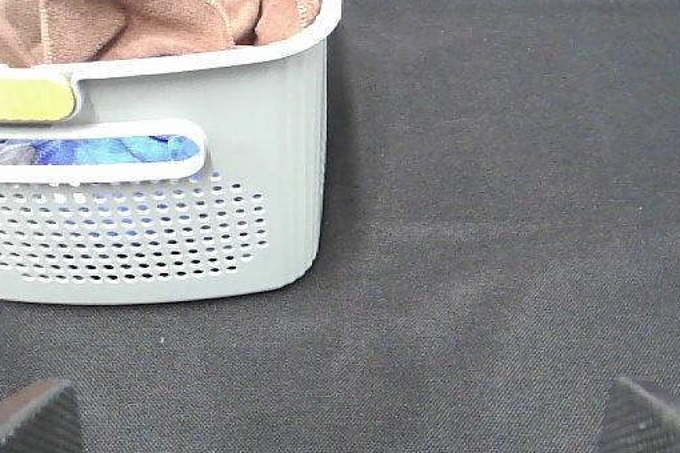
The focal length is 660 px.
If the camera pans left, does the towel at (44, 12) leave the frame earlier or later than whatever is at the centre right now?
Later.
For a person standing where the camera is and facing the same way, which hand, right or left, is farther from the towel at (44, 12)?
Right.
